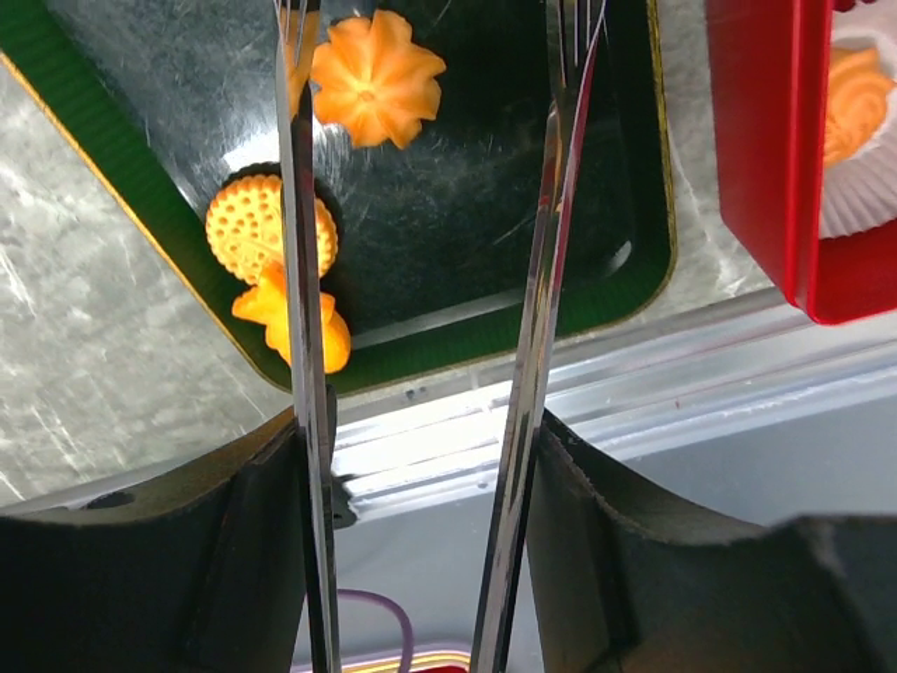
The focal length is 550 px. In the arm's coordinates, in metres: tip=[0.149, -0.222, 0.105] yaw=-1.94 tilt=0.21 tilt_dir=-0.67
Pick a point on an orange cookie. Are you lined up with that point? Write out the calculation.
Orange cookie: pixel (244, 223)
Spot straight below the gripper: (420, 236)
Error right in the image ≈ -0.065 m
Error up in the image ≈ 0.013 m
Image right, in the arm's axes = (cos(yaw), sin(yaw)) = (cos(-1.94), sin(-1.94)) = (-0.361, -0.933)
Image up, in the arm's axes = (-sin(yaw), cos(yaw)) = (0.933, -0.361)
Move = error right × image right + error up × image up = -0.065 × (-0.361, -0.933) + 0.013 × (0.933, -0.361) = (0.036, 0.056) m
New position = tip + move = (0.149, -0.222) + (0.036, 0.056) = (0.185, -0.166) m
Distance to move = √(0.036² + 0.056²) = 0.067 m
Lined up (within 0.02 m)? 0.067 ≥ 0.02, so no
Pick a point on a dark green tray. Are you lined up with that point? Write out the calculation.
Dark green tray: pixel (435, 218)
Spot straight below the gripper: (420, 236)
Error right in the image ≈ 0.006 m
Error up in the image ≈ 0.009 m
Image right, in the arm's axes = (cos(yaw), sin(yaw)) = (cos(-1.94), sin(-1.94)) = (-0.361, -0.933)
Image up, in the arm's axes = (-sin(yaw), cos(yaw)) = (0.933, -0.361)
Move = error right × image right + error up × image up = 0.006 × (-0.361, -0.933) + 0.009 × (0.933, -0.361) = (0.006, -0.009) m
New position = tip + move = (0.149, -0.222) + (0.006, -0.009) = (0.155, -0.231) m
Distance to move = √(0.006² + (-0.009)²) = 0.011 m
Lined up (within 0.02 m)? 0.011 < 0.02, so yes
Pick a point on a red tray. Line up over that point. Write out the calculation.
Red tray: pixel (767, 42)
Spot straight below the gripper: (420, 236)
Error right in the image ≈ 0.092 m
Error up in the image ≈ 0.080 m
Image right, in the arm's axes = (cos(yaw), sin(yaw)) = (cos(-1.94), sin(-1.94)) = (-0.361, -0.933)
Image up, in the arm's axes = (-sin(yaw), cos(yaw)) = (0.933, -0.361)
Move = error right × image right + error up × image up = 0.092 × (-0.361, -0.933) + 0.080 × (0.933, -0.361) = (0.041, -0.115) m
New position = tip + move = (0.149, -0.222) + (0.041, -0.115) = (0.190, -0.337) m
Distance to move = √(0.041² + (-0.115)²) = 0.122 m
Lined up before the move (within 0.02 m)? 0.122 ≥ 0.02, so no
